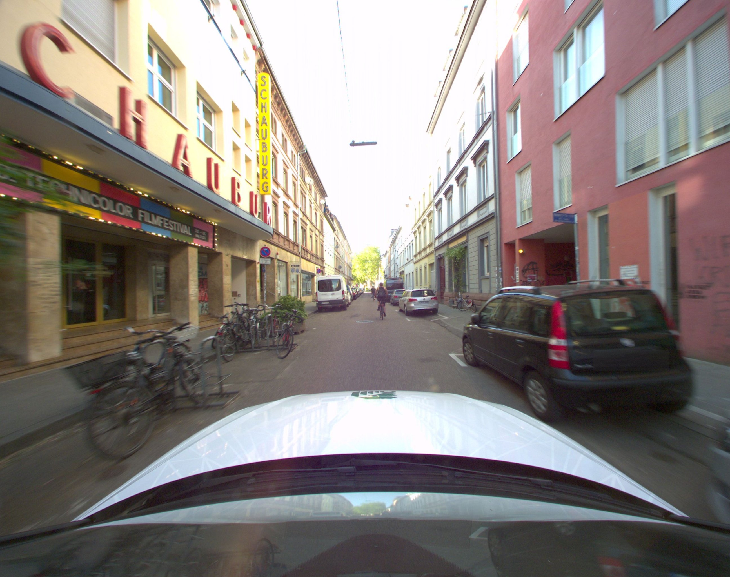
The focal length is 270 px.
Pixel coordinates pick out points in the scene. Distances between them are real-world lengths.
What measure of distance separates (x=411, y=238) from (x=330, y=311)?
2051 cm

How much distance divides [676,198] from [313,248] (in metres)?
28.1

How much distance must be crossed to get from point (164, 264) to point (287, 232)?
1108 cm

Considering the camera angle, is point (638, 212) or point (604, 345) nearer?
point (604, 345)

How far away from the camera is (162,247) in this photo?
10.3 m

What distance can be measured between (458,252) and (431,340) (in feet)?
32.2

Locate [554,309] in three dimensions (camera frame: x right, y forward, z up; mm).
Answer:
(2102, 3115, -257)

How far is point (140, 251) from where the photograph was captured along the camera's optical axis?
9.26 meters

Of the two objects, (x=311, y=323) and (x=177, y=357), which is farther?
(x=311, y=323)

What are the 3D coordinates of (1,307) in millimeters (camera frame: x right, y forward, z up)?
(-8088, 5989, -454)

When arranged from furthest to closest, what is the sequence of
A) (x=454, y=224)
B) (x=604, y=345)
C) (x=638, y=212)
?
(x=454, y=224)
(x=638, y=212)
(x=604, y=345)

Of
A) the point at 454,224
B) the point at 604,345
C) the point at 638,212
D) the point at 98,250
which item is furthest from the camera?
the point at 454,224

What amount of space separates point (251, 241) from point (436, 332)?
10.3 meters

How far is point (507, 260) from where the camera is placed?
11592mm

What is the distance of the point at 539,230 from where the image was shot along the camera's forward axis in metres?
9.15

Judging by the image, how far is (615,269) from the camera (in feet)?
20.9

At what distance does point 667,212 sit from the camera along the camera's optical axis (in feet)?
18.2

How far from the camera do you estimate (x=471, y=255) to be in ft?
50.2

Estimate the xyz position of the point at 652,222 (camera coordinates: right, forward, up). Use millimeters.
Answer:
(5843, 5648, 1307)

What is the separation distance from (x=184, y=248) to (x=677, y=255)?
12.6m

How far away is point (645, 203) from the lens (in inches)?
223

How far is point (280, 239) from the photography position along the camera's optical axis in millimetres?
18991
